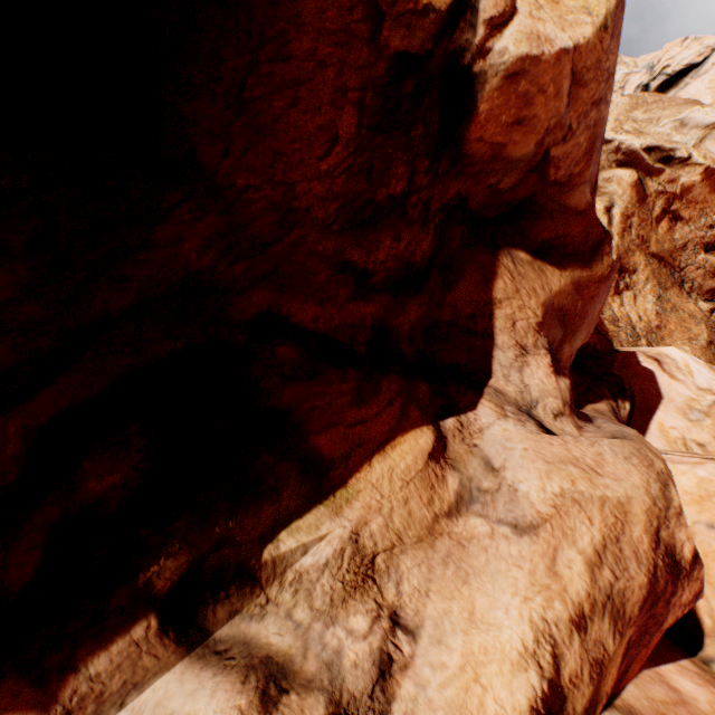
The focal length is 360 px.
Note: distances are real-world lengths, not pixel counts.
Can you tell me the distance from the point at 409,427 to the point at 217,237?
2.60 metres

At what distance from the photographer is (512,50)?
4004 mm

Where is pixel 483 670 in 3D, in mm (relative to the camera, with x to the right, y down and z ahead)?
(934, 2328, 2656)

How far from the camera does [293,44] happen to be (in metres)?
3.25

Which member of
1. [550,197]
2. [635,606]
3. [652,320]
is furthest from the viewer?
[652,320]

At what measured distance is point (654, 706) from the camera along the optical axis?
10.8ft

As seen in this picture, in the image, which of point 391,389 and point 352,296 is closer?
point 391,389

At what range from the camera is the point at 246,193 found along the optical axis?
3.42m

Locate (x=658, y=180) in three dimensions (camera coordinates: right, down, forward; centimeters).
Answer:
(1236, -727, 1467)

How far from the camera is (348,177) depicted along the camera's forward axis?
3822 mm

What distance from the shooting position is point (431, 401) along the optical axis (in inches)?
149

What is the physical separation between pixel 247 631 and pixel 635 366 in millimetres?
13010

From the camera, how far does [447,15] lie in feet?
12.2

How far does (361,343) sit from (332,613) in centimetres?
245

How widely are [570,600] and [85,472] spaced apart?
12.8 feet

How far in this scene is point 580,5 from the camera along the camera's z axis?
479cm

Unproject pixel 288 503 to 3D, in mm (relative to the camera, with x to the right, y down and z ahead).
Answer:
(-549, 1164, 2855)

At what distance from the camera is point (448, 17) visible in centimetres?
371

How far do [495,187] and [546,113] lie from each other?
96 cm

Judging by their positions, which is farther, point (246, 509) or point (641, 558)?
point (641, 558)

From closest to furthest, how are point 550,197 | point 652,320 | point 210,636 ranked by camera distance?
1. point 210,636
2. point 550,197
3. point 652,320

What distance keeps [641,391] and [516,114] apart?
954cm
